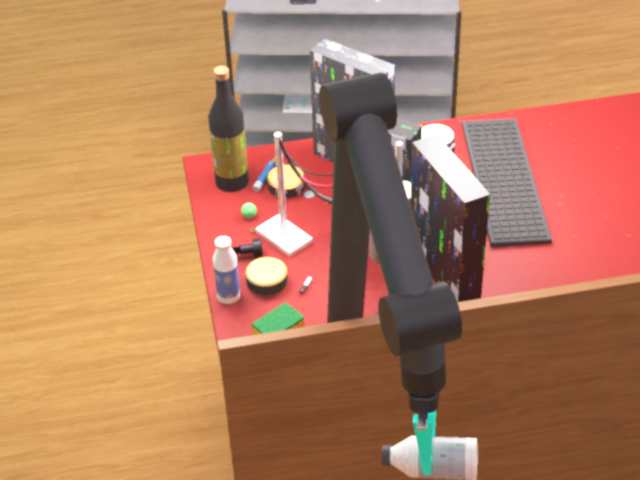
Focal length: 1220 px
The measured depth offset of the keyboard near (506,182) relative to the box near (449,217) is 0.4m.
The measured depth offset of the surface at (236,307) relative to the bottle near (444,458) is 0.7m.
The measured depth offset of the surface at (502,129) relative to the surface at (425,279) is 1.2m.
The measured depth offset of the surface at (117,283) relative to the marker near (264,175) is 1.0m.
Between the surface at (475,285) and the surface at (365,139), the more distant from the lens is the surface at (475,285).
